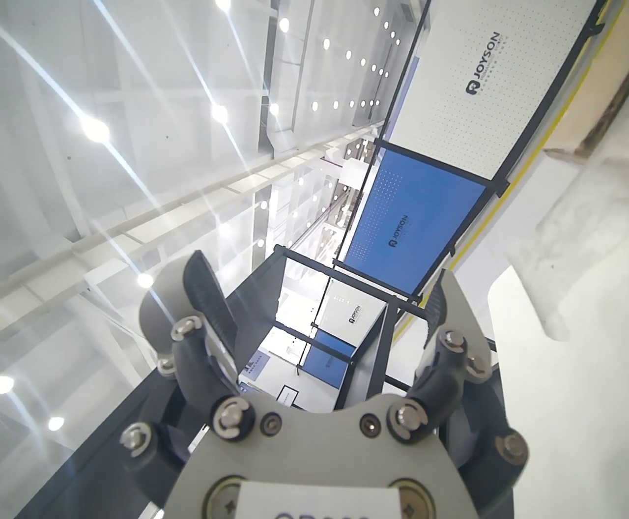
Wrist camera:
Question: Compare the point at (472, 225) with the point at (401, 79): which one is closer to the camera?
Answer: the point at (401, 79)

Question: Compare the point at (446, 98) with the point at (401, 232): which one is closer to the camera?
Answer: the point at (446, 98)

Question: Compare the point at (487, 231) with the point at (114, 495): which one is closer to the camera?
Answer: the point at (114, 495)

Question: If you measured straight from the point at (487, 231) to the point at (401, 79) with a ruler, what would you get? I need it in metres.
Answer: 1.42 m

